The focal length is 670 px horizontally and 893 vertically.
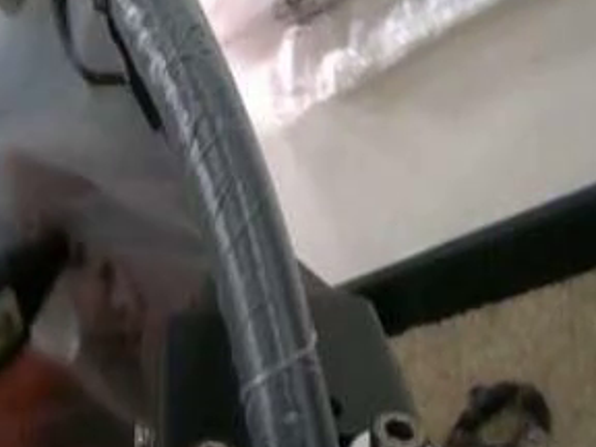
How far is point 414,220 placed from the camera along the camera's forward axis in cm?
53.2

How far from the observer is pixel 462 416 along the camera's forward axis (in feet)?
1.625

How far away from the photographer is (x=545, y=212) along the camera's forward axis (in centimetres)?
51.6

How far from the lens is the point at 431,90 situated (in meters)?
0.485

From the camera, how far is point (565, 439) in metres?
0.454

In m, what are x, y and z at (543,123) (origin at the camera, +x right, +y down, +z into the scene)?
(0.160, -0.049, 0.489)

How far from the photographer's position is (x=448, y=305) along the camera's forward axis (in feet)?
1.824

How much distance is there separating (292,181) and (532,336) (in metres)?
0.192

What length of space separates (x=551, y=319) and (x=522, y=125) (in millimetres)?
110

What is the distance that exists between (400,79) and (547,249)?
148mm

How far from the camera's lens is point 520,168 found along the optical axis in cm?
50.5

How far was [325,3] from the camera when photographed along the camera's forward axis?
0.411 meters

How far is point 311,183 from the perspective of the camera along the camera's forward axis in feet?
1.729

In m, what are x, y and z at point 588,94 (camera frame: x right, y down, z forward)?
(0.183, -0.061, 0.477)

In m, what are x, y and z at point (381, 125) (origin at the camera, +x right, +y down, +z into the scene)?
(0.056, -0.052, 0.501)
